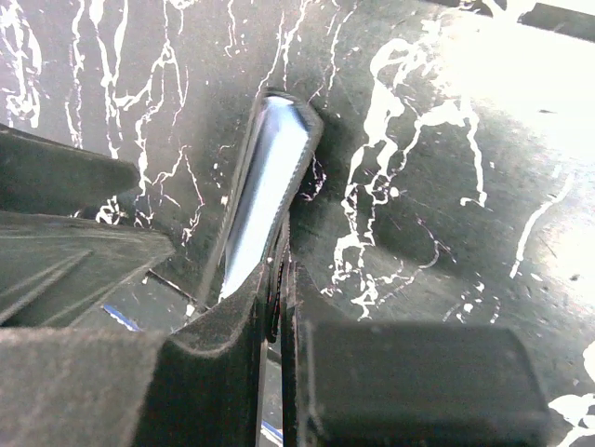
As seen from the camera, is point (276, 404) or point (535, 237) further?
point (276, 404)

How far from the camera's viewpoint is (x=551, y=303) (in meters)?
0.175

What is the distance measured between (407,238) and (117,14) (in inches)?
9.61

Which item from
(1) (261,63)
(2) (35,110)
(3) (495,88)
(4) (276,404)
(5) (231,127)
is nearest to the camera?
(3) (495,88)

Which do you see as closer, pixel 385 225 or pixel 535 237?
pixel 535 237

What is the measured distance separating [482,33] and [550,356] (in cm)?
15.8

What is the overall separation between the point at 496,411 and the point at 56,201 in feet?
0.795

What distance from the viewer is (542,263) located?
0.172 meters

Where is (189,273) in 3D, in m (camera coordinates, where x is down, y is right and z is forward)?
(0.036, -0.086, 0.288)

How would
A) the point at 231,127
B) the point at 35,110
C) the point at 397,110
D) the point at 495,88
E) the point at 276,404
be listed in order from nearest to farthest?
the point at 495,88 → the point at 397,110 → the point at 231,127 → the point at 276,404 → the point at 35,110

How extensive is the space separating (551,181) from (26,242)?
0.215 metres

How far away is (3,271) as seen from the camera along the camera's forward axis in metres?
0.131

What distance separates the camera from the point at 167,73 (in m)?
0.243

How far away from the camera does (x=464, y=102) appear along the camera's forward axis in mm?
169

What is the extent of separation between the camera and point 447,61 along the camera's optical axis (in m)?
0.167

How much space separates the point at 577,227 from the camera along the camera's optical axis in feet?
0.531

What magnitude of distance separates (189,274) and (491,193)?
0.716 ft

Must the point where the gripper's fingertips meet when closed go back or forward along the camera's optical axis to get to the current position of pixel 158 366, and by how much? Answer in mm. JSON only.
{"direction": "back", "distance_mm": 117}

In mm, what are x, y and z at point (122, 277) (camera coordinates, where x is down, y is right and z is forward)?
(22, -77, 159)

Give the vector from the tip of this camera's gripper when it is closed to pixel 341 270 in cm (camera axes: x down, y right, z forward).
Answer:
(1.0, 3.5, 7.4)

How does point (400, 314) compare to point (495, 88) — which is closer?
point (495, 88)

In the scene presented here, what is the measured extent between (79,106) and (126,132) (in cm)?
5.6

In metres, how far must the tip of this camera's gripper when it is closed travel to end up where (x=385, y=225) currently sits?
0.080

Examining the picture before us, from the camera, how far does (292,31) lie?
7.75 inches

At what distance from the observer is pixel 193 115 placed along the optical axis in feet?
0.797

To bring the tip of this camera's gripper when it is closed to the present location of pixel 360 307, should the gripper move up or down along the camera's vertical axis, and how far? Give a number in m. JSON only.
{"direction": "down", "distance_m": 0.033}

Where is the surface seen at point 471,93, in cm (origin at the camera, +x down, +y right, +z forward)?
(-6.1, 8.0, 16.7)
